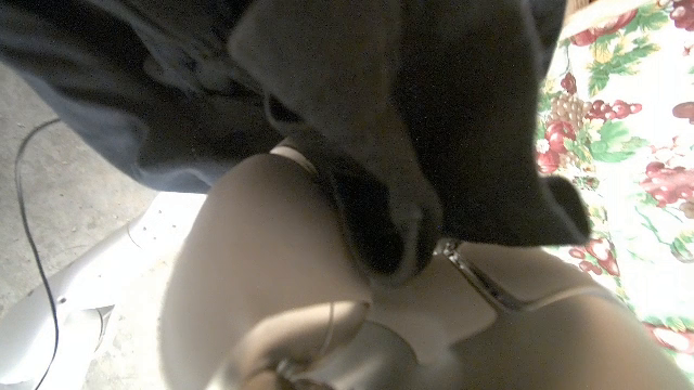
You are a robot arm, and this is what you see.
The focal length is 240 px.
The distance between the camera and point <115, 202> comes out to 64.4cm.
Checking point <599, 203> against point <151, 284>, the farther from the camera turns out to be point <151, 284>.
In this image, the depth of point <592, 168> is roughly 52.4cm.
Of the two, point <612, 236> and point <608, 106>, the farther is point <612, 236>.
The depth of point <558, 143> is 59.0cm.
